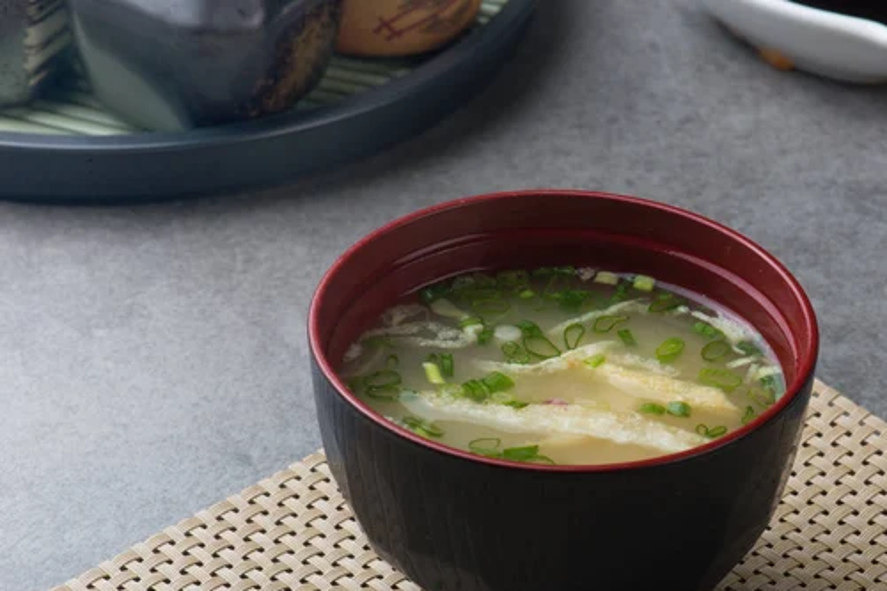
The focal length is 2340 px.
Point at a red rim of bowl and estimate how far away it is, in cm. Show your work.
Location: (598, 467)
Edges: (307, 322), (818, 346)
Size in the image = sqrt((818 - 307)^2 + (346 - 322)^2) = 512 px
Physical size: about 10.9 cm
Depth = focal length * physical size / size in the image = 2340 * 10.9 / 512 = 49.8 cm
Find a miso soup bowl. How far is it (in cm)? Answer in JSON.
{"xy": [557, 517], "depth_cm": 48.2}
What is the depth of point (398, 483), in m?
0.489
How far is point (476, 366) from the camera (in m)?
0.536
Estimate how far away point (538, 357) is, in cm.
53.7
